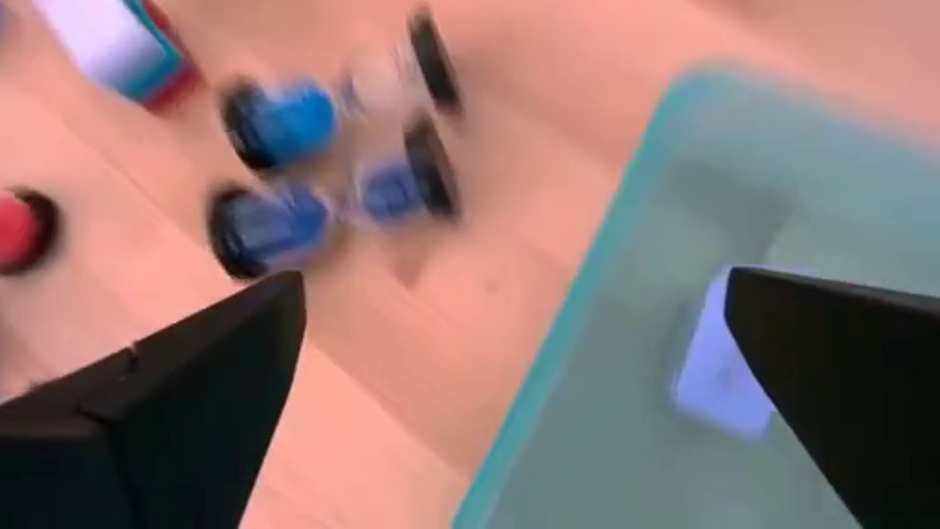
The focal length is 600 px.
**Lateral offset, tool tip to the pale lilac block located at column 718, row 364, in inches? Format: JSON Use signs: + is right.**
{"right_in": 2.6}

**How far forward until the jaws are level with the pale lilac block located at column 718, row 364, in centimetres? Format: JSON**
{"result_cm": 5.8}

